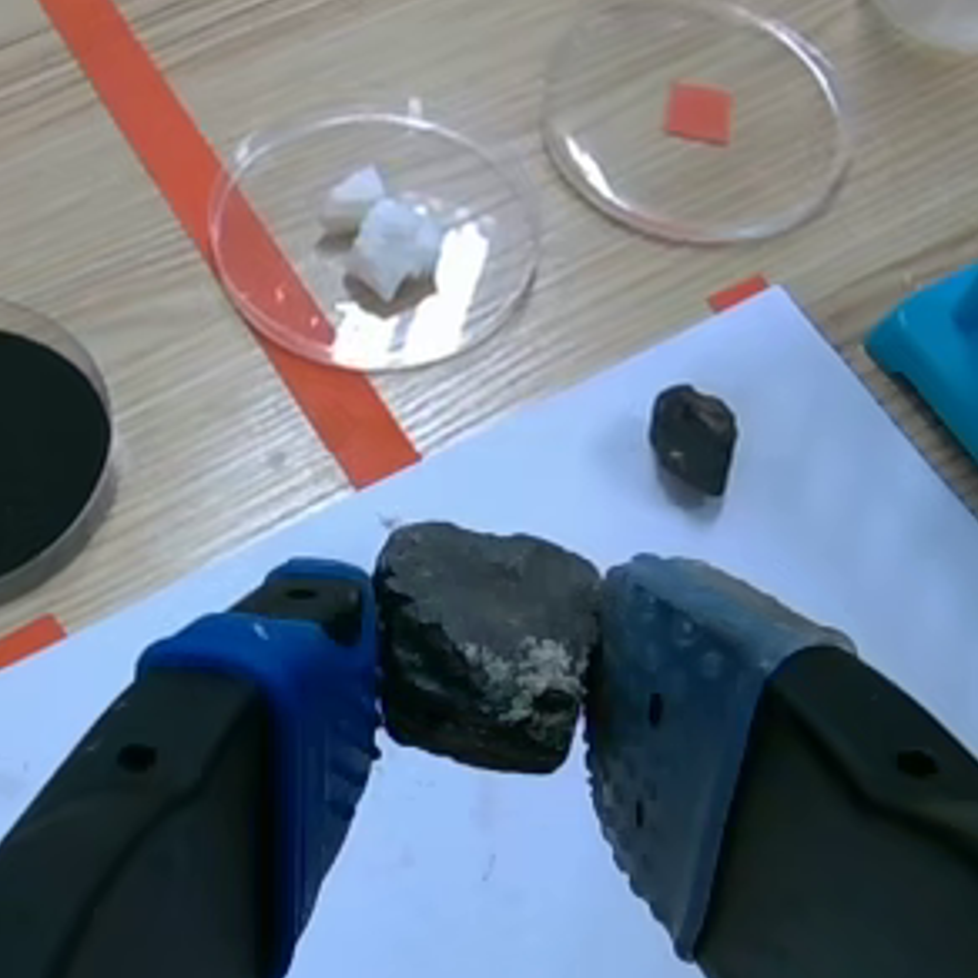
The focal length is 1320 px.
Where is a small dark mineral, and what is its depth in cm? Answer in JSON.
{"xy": [483, 614], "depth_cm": 13.8}
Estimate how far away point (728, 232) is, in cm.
38.0
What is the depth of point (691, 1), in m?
0.42
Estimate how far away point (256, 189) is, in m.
0.38
